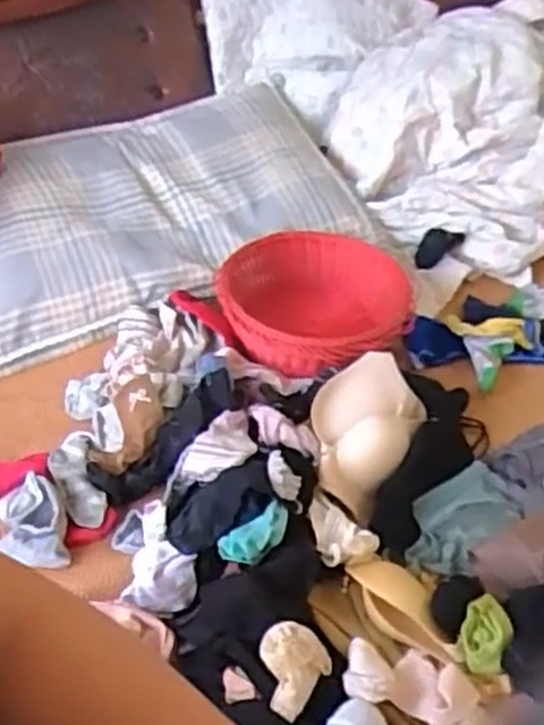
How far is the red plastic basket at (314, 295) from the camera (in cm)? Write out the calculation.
Edge pixels: (216, 296), (414, 296)
True size ≈ 29.6 cm
Apparent size = 414 - 216 = 198 px
Focal length ≈ 830 px
Distance = focal length × true size / apparent size = 830 × 29.6 / 198 = 124.1 cm
